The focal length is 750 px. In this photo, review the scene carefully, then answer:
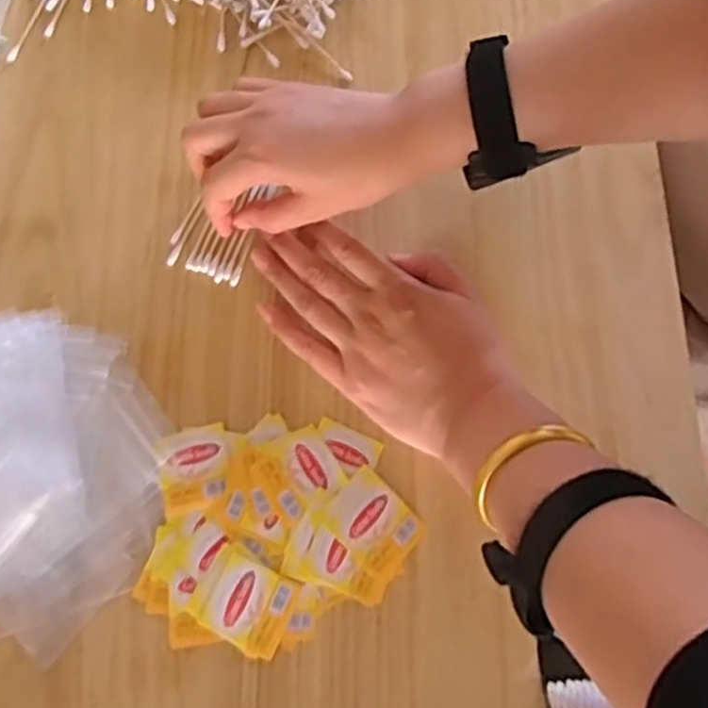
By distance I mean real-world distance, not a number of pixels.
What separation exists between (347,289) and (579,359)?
0.15m

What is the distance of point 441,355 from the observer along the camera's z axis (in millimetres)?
424

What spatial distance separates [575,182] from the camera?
18.79 inches

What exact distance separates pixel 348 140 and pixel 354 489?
7.78 inches

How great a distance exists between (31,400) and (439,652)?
0.26 metres

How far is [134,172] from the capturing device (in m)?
0.47

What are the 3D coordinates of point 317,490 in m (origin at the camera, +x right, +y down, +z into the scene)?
(-0.021, 0.071, 0.450)

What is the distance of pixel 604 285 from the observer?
0.47 m

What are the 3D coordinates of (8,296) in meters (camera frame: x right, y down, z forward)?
(-0.208, -0.038, 0.457)

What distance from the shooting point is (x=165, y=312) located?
462mm

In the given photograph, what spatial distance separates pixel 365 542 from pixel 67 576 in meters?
0.16

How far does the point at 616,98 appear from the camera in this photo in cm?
33.1

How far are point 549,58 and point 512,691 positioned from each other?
333mm

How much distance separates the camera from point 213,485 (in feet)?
1.47

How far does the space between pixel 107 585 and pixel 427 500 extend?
0.592 feet

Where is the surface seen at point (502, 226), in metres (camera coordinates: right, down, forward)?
(0.095, -0.084, 0.474)

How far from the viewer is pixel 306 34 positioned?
474mm

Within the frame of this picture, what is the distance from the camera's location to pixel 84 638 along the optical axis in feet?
1.45
